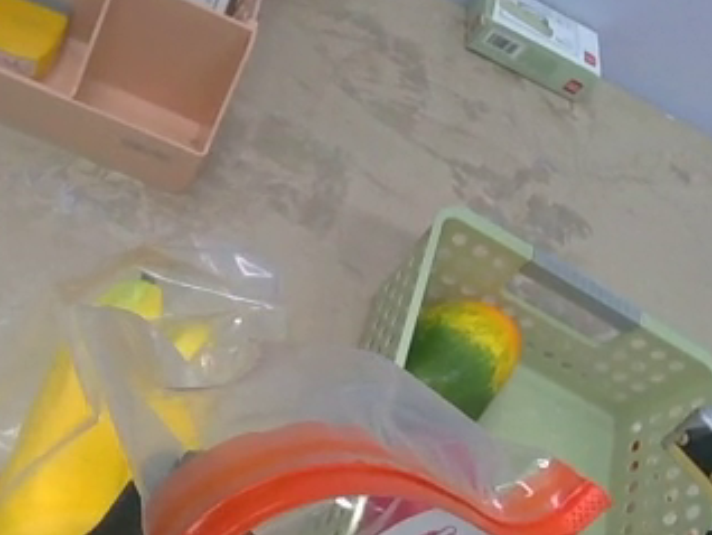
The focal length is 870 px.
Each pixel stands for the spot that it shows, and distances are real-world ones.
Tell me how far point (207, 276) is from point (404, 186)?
185 mm

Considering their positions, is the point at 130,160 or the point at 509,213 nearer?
the point at 130,160

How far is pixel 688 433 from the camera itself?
1.201ft

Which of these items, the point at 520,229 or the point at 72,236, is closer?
the point at 72,236

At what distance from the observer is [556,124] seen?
2.489 feet

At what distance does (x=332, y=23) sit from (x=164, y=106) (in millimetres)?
187

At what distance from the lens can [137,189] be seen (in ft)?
1.70

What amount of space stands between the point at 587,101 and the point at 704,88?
115mm

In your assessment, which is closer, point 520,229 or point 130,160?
point 130,160

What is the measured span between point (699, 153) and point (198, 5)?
20.86 inches

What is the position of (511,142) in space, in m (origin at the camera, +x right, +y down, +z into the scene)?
(0.119, -0.097, 0.717)

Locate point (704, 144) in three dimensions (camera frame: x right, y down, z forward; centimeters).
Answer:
(31.2, -11.0, 85.2)

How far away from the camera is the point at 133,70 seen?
1.739ft

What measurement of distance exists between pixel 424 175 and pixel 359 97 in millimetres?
75

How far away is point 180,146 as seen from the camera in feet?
1.64

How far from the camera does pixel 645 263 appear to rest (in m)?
0.72

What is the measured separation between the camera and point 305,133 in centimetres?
61.2

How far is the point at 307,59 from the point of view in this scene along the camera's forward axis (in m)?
0.65

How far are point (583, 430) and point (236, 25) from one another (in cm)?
34.2

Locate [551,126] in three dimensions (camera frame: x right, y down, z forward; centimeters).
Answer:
(15.7, -11.4, 75.3)

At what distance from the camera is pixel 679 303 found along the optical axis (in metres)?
0.72
